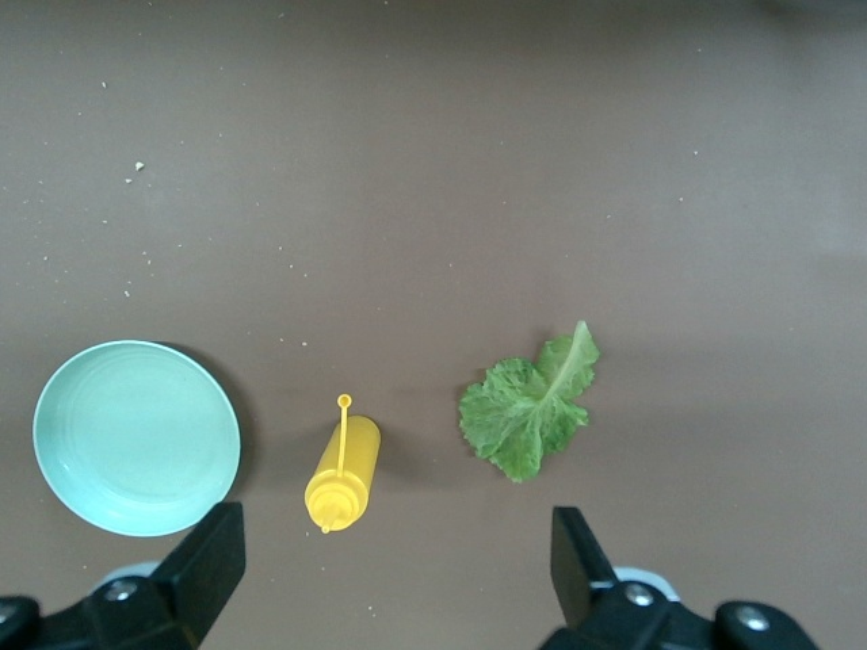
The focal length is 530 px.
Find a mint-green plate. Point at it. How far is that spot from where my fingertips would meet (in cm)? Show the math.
Where the fingertips would meet: pixel (402, 518), depth: about 16.4 cm
Mint-green plate: pixel (137, 436), depth: about 52.4 cm
Forward = object depth - fingertip depth = 52.4 - 16.4 = 36.0 cm
Right of the fingertips: about -29.1 cm
Down from the fingertips: about 5.1 cm
Distance = sqrt(forward^2 + right^2 + down^2) = sqrt(36.0^2 + (-29.1)^2 + 5.1^2) = 46.6 cm
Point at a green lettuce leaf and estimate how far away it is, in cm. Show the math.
Location: (522, 416)
Edge pixels: (476, 452), (596, 349)
Size in the image = sqrt((596 - 476)^2 + (452 - 349)^2) = 158 px
Physical size: about 15.8 cm
Distance from the camera = focal length * physical size / size in the image = 530 * 15.8 / 158 = 53.0 cm
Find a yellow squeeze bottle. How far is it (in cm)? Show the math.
Location: (339, 488)
Edge pixels: (321, 458), (372, 476)
Size in the image = sqrt((372 - 321)^2 + (476 - 458)^2) = 54 px
Physical size: about 4.3 cm
Distance from the camera = focal length * physical size / size in the image = 530 * 4.3 / 54 = 42.2 cm
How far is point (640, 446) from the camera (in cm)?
54.4
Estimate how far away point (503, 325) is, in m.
0.524
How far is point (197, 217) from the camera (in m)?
0.501
